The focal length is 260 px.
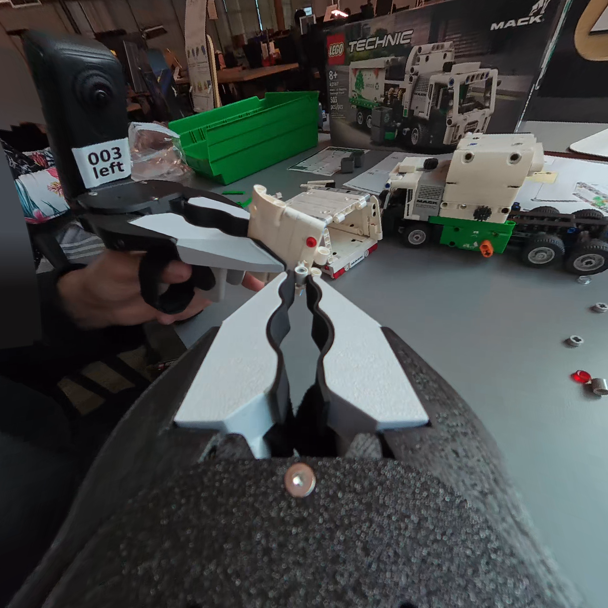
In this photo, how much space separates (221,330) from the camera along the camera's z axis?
0.307ft

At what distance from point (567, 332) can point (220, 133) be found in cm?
55.8

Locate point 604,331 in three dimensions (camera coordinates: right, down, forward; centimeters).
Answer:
(22.5, 2.0, 19.2)

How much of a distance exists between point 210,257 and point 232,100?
4.62 meters

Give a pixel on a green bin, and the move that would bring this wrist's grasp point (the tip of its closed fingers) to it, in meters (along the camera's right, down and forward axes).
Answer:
(250, 138), offset (-0.106, -0.315, 0.356)

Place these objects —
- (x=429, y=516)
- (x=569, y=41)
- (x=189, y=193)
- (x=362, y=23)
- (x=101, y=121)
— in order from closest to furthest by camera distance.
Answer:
(x=429, y=516), (x=101, y=121), (x=189, y=193), (x=362, y=23), (x=569, y=41)

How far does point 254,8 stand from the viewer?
4.91 metres

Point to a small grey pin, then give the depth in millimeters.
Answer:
(300,272), 145 millimeters

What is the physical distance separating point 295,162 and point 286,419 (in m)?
0.55

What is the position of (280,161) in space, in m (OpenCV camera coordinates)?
(-0.053, -0.325, 0.583)

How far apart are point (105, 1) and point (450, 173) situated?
24.576 feet

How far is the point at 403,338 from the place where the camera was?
21.4cm

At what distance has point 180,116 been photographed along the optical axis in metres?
1.22

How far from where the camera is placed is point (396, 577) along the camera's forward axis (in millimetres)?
38

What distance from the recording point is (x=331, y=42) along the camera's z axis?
18.70 inches

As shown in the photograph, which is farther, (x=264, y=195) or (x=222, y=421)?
(x=264, y=195)

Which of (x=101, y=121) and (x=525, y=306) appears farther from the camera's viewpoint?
(x=525, y=306)

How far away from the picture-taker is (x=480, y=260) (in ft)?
0.87

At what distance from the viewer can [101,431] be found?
271mm

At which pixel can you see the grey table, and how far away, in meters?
(427,329), 0.216 meters
